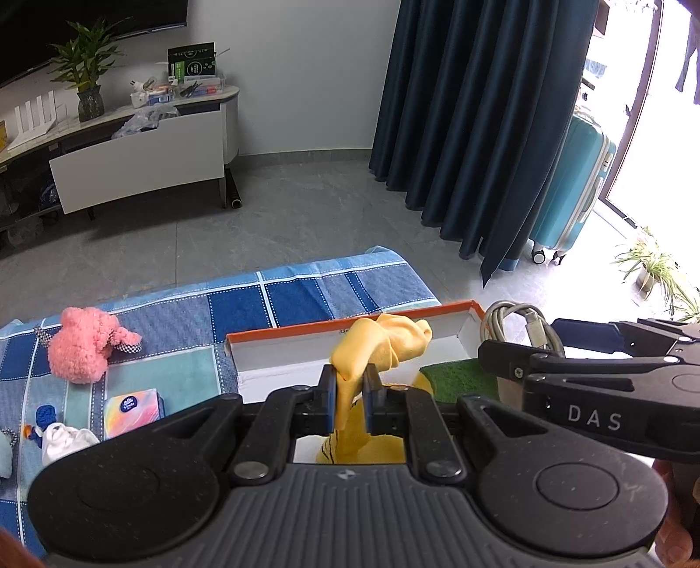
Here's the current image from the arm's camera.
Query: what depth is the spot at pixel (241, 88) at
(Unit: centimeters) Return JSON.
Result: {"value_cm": 112.7}
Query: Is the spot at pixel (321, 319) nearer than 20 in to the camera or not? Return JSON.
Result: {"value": true}
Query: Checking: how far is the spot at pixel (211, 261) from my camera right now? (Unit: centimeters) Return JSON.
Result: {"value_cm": 93.8}
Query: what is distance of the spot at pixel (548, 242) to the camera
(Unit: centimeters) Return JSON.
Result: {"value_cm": 111.1}
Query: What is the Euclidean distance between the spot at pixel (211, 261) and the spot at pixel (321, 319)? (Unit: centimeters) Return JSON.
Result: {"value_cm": 74.3}
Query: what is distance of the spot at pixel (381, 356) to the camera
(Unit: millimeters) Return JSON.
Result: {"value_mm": 161}
